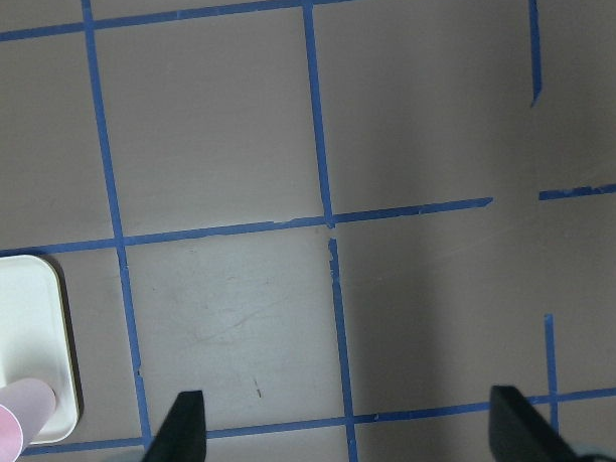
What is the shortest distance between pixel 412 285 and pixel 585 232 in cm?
20.7

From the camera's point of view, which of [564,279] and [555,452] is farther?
[564,279]

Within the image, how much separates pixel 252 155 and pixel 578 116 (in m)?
0.368

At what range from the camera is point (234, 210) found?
20.91 inches

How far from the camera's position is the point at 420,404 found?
55.3 centimetres

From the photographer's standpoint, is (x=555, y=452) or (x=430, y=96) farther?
(x=430, y=96)

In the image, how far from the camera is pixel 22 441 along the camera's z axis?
1.523 feet

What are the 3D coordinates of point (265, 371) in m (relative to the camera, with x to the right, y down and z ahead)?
(-0.050, 0.166, 0.549)

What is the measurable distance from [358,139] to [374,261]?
5.49 inches

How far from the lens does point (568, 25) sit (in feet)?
1.677

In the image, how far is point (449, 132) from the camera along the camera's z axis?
1.713 ft

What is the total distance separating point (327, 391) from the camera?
1.809 feet

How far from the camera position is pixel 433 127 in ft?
1.712

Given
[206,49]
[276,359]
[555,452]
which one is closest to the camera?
[555,452]

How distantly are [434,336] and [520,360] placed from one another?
10.7 centimetres

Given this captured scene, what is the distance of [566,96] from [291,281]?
371 millimetres

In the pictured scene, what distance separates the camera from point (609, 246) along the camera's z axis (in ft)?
1.753

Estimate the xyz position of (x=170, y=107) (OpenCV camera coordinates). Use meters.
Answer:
(-0.153, -0.138, 0.520)

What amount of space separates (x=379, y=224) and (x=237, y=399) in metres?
0.265

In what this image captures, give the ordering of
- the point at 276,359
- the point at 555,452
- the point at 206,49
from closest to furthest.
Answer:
the point at 555,452 < the point at 206,49 < the point at 276,359

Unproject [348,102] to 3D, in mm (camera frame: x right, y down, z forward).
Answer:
(45, -143, 519)

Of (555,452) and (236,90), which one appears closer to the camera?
(555,452)

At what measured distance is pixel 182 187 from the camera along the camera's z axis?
1.735ft
